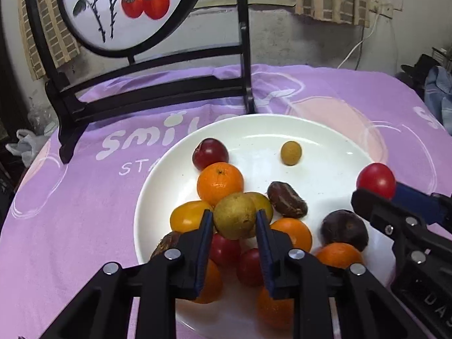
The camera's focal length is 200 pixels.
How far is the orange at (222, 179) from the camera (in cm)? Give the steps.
Actual size ≈ 4.4 cm
Edge pixels: (197, 193), (239, 171)
Apparent size = √((239 − 197)² + (193 − 171)²) = 47 px
Depth = focal length × actual size ÷ apparent size = 200 × 4.4 ÷ 47 = 18.7 cm
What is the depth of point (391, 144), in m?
0.24
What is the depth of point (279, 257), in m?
0.08
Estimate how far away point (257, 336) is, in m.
0.11
